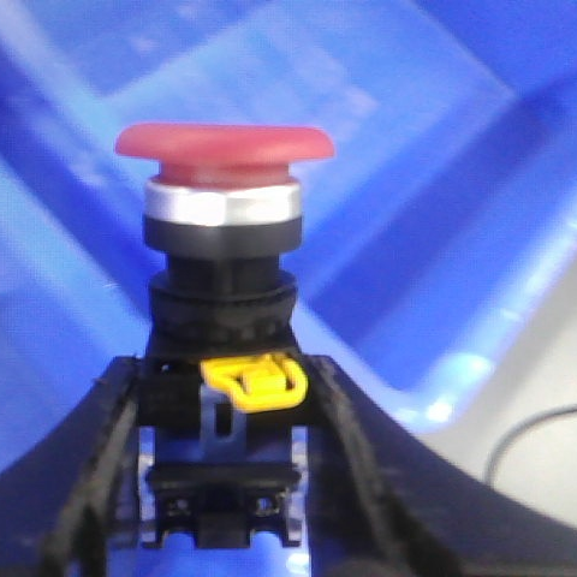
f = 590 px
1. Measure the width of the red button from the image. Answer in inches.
0.4 inches
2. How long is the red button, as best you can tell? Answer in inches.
1.4 inches
